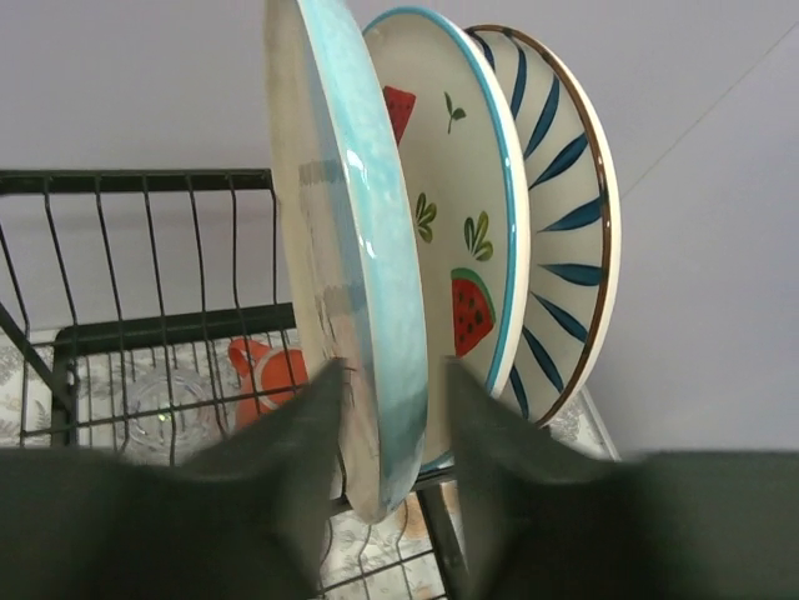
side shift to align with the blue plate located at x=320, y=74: Left by 18 mm.
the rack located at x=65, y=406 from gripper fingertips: 354 mm.
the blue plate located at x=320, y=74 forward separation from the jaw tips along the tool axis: 35 mm.
